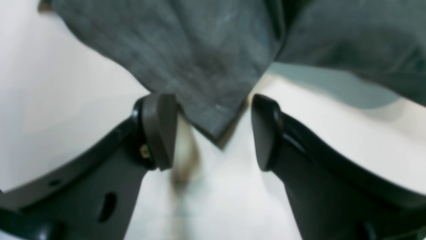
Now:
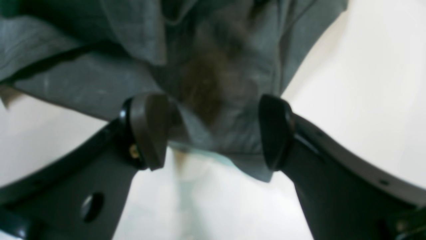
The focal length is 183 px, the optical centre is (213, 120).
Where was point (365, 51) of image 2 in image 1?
out of view
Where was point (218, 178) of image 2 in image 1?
[347, 129]
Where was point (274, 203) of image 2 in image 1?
[406, 163]
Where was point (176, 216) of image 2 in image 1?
hidden
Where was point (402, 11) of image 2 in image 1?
out of view
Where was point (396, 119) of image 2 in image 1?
out of view
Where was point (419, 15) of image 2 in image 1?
out of view
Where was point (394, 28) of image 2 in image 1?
out of view
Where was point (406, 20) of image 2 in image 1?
out of view
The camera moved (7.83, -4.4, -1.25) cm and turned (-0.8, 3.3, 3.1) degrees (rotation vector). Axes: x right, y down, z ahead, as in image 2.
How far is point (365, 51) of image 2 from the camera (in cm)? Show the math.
Same point in image 1: out of view, so can't triangulate
Depth ~ 13.5 cm
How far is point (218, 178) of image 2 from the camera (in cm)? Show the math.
Same point in image 1: (347, 129)
Lens distortion: small
With the camera's turn undone = (347, 129) rotated by (0.8, -3.3, -3.1) degrees = (332, 119)
Shift in x = 332 - 218 = 114 px
Pixels from centre = 332 - 213 = 119 px
Depth = (focal length * move right - pixels from centre * move ahead) / shift = (183 * 7.83 - 119 * (-1.25)) / 114 = (1432.89 - (-148.75)) / 114 = 1581.64 / 114 = 13.9 cm
